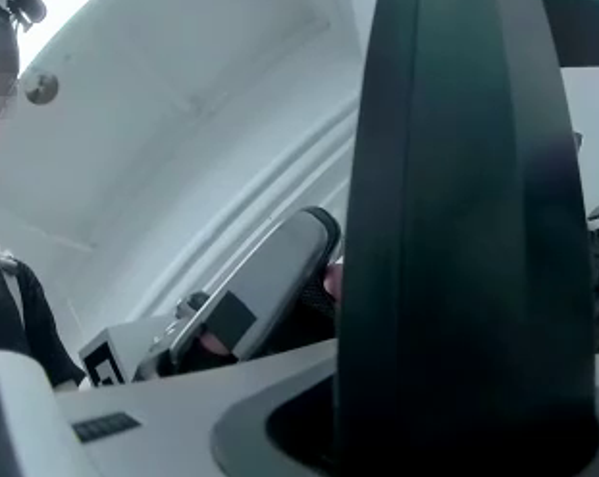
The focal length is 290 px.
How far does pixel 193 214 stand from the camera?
6.761 feet

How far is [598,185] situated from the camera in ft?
2.70

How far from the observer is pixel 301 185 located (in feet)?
5.62

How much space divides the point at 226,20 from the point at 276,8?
375 millimetres

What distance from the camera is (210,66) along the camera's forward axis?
1.97 metres

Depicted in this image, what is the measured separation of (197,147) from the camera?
7.059 ft

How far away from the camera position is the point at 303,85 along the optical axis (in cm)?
198.5

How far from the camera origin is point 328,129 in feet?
4.86

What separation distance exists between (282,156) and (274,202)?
0.29 metres

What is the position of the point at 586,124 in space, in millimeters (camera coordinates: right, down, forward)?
(1036, -423, 671)

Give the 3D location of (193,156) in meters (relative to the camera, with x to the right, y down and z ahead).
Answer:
(-0.769, -0.549, 2.147)

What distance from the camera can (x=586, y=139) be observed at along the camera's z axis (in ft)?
2.36

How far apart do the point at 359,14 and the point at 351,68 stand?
1.691 ft

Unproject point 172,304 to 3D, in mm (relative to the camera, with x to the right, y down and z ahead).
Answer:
(-711, 365, 1724)

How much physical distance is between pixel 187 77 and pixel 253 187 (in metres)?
1.10

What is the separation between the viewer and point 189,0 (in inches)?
63.06

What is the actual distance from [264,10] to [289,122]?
857 millimetres
